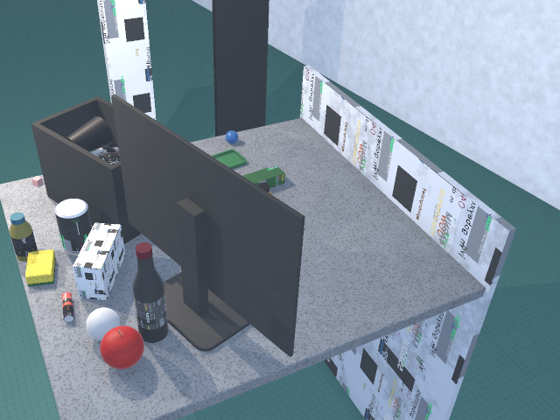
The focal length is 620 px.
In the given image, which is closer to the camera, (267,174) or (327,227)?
(327,227)

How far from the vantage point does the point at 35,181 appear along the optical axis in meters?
1.664

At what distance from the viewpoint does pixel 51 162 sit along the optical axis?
153.1cm

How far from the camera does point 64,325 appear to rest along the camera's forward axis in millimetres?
1286

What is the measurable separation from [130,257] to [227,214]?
1.468 feet

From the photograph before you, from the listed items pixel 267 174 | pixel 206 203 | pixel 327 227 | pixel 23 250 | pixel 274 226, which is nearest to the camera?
pixel 274 226

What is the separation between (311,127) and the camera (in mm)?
1991

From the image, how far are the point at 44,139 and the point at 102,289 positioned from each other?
0.427 metres

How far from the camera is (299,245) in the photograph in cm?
98.8

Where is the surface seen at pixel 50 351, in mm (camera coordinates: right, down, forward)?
(-458, 282, 1232)

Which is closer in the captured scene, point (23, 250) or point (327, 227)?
point (23, 250)

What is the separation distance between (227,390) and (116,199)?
516mm

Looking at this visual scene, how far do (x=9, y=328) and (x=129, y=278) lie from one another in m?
1.309

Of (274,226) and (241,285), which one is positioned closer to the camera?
(274,226)

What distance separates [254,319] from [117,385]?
0.286m

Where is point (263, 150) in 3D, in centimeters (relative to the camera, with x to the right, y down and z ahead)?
(-4.9, -17.8, 186.5)

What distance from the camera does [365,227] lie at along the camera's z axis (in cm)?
158.9

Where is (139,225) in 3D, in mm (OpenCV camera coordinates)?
(-320, 35, 1409)

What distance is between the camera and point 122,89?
2.794m

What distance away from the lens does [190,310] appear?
4.340 ft

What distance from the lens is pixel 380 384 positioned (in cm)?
202.0

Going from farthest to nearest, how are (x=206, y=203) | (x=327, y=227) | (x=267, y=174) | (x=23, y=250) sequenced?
(x=267, y=174)
(x=327, y=227)
(x=23, y=250)
(x=206, y=203)

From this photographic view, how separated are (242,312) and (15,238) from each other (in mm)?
569
